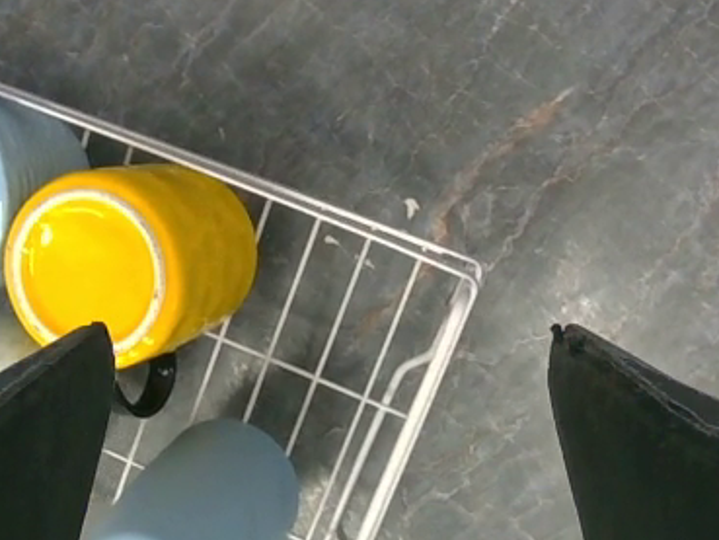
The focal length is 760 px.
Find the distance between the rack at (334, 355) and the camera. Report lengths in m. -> 0.427m.
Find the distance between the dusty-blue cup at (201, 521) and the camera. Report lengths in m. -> 0.313m.
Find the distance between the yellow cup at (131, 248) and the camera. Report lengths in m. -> 0.301m.
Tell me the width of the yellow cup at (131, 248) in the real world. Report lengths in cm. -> 7.9cm.
